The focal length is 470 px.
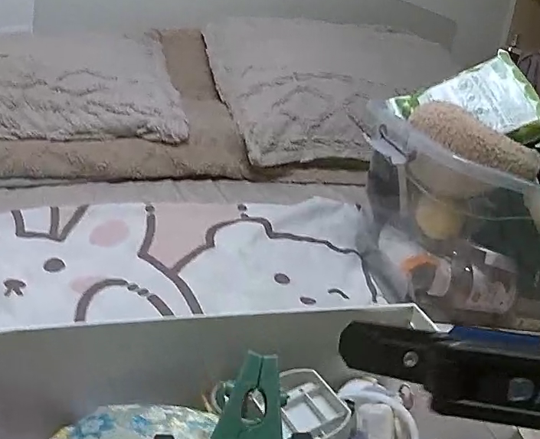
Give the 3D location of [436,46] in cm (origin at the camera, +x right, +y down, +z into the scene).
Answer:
(45.2, -49.2, 117.9)

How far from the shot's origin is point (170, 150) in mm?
739

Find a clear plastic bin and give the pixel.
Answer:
(485,233)

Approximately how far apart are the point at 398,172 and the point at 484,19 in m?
1.169

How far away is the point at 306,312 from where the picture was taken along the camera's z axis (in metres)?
0.310

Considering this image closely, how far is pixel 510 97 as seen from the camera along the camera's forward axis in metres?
0.475

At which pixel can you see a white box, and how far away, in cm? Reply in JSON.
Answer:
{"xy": [157, 332], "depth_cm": 27.5}

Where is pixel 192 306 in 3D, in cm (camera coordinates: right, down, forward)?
(-7.7, 8.6, 46.1)

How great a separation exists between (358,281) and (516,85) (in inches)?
12.29

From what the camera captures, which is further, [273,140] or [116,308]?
[273,140]

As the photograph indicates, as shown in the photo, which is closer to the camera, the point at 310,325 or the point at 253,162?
the point at 310,325

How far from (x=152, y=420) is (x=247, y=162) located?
597mm

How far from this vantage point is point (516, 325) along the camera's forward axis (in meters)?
0.563

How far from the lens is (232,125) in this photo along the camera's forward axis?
82.5 centimetres

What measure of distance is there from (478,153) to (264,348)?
0.302 meters

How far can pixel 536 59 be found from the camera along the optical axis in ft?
4.284

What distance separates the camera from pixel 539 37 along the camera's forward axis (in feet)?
4.632

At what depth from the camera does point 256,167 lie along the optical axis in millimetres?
806

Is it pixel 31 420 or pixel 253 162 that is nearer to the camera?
pixel 31 420
